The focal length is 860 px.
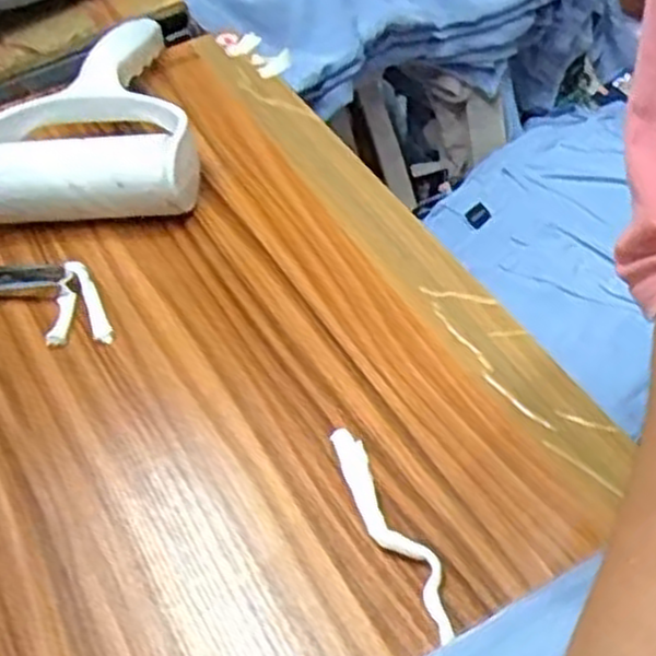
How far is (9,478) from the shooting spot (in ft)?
1.28

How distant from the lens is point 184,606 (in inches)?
13.31

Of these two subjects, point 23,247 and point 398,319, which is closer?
point 398,319

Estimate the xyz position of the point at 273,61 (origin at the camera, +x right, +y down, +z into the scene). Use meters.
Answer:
(-0.032, -0.172, 0.579)

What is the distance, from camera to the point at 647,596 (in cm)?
20.5

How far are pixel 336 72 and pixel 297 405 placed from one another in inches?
22.64

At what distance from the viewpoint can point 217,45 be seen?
0.60 m

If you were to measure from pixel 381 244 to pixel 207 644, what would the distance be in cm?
22.1

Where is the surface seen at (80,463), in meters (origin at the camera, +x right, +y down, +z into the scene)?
(-0.104, 0.059, 0.390)

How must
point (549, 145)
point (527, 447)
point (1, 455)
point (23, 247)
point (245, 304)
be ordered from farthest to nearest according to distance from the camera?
point (549, 145) → point (23, 247) → point (245, 304) → point (1, 455) → point (527, 447)

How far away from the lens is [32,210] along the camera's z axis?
48.5 cm

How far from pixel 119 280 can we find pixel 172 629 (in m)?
0.19

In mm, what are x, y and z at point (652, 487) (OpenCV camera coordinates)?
(94, 46, 238)

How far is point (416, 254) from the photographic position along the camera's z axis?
449mm

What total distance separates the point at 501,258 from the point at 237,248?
542mm

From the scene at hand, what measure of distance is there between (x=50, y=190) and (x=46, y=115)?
0.06 meters

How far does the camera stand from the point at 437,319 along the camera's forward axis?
0.42m

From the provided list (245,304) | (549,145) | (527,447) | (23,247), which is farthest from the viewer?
(549,145)

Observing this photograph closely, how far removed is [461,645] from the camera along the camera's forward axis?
255 millimetres

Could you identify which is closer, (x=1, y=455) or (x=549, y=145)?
(x=1, y=455)

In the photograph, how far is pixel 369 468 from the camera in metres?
0.36

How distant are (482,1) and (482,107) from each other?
13.5cm

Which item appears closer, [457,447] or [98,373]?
[457,447]
